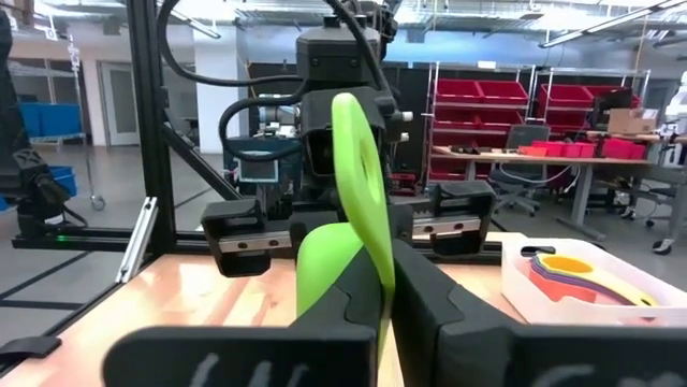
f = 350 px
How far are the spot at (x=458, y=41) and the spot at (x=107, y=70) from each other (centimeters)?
479

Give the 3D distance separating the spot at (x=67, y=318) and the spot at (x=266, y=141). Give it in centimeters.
220

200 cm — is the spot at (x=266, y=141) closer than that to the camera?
no

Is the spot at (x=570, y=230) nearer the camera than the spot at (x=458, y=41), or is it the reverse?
spot at (x=570, y=230)

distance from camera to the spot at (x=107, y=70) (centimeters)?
475

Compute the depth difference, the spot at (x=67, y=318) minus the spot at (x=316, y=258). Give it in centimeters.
30

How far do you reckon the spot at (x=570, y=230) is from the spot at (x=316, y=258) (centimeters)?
373

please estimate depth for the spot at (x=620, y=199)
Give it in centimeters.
358

